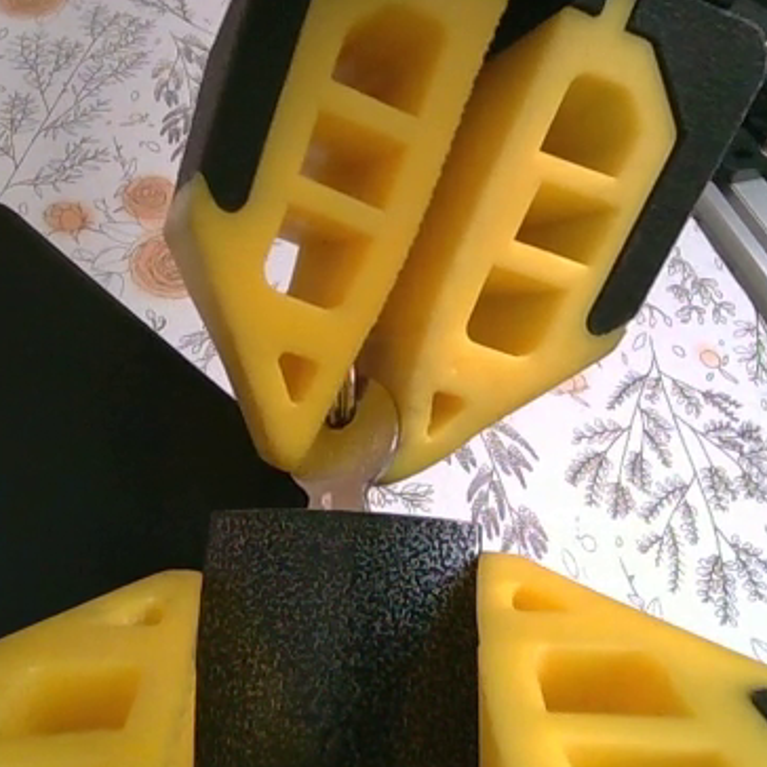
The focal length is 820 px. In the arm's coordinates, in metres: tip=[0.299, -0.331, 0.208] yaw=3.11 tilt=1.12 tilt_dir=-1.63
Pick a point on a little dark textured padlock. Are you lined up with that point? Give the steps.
Little dark textured padlock: at (344, 591)
Where the gripper would land if lowered straight down: (332, 607)
Gap right in the image ≈ 0.000 m
Gap up in the image ≈ -0.001 m
Image right, in the arm's axes = (cos(yaw), sin(yaw)) = (cos(3.11), sin(3.11)) = (-1.000, 0.032)
Image up, in the arm's axes = (-sin(yaw), cos(yaw)) = (-0.032, -1.000)
Move = gap right × image right + gap up × image up = 0.000 × (-1.000, 0.032) + (-0.001) × (-0.032, -1.000) = (0.000, 0.001) m
Goal = tip + move = (0.299, -0.331) + (0.000, 0.001) = (0.299, -0.330) m
Length of the move = √(0.000² + 0.001²) = 0.001 m
Lined up (within 0.02 m)? 0.001 < 0.02, so yes
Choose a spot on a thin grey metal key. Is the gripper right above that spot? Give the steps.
Thin grey metal key: at (352, 458)
Where the gripper would land if lowered straight down: (332, 607)
Gap right in the image ≈ 0.002 m
Gap up in the image ≈ 0.018 m
Image right, in the arm's axes = (cos(yaw), sin(yaw)) = (cos(3.11), sin(3.11)) = (-1.000, 0.032)
Image up, in the arm's axes = (-sin(yaw), cos(yaw)) = (-0.032, -1.000)
Move = gap right × image right + gap up × image up = 0.002 × (-1.000, 0.032) + 0.018 × (-0.032, -1.000) = (-0.003, -0.018) m
Goal = tip + move = (0.299, -0.331) + (-0.003, -0.018) = (0.296, -0.349) m
Length of the move = √((-0.003)² + (-0.018)²) = 0.018 m
Lined up (within 0.02 m)? 0.018 < 0.02, so yes
